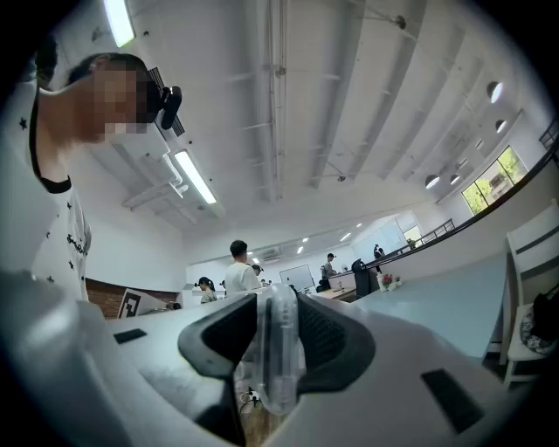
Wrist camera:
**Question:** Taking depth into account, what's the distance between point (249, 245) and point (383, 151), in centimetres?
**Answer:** 475.8 cm

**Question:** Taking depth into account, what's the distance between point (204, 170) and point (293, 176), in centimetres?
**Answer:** 213.5 cm

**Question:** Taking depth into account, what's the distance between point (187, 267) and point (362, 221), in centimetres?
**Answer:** 518.3 cm

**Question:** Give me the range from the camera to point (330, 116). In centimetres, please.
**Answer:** 204.2 cm

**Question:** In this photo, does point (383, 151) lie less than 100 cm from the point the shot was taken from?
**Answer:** no

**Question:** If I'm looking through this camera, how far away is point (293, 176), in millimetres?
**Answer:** 3315 mm

